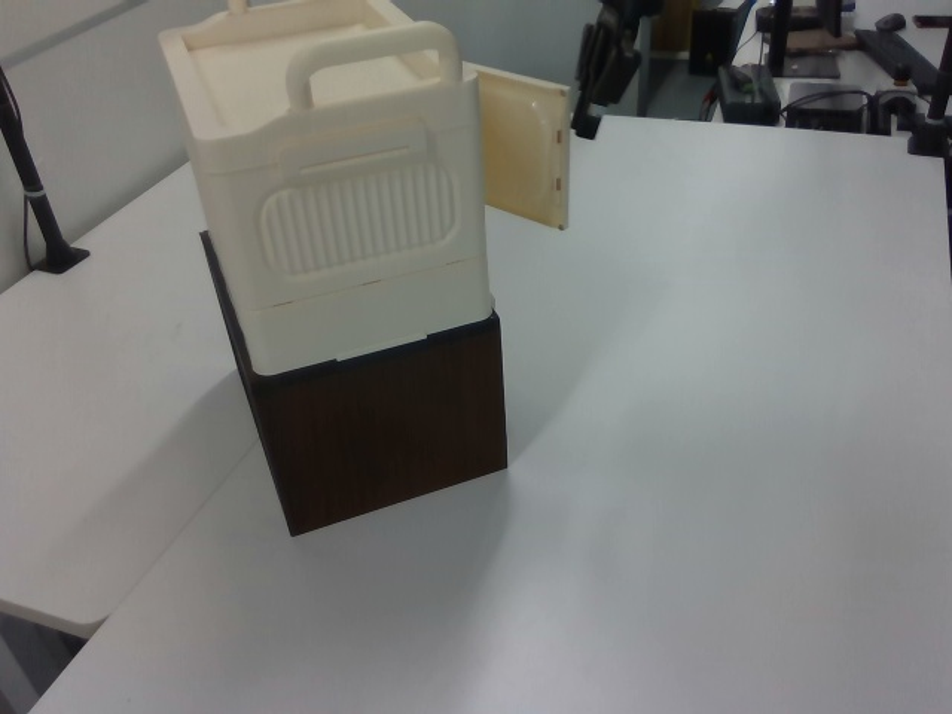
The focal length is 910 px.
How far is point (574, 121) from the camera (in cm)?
95.2
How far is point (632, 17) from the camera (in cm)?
85.7
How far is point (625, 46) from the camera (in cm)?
85.3
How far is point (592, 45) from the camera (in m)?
0.912
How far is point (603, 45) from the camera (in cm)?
88.4
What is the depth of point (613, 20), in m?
0.875
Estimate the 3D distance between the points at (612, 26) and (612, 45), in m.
0.021
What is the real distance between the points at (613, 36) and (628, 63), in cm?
3.5
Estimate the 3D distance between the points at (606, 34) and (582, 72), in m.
0.070
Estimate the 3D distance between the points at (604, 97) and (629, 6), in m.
0.085
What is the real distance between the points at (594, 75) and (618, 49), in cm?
5.2
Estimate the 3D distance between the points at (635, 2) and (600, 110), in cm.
10.8
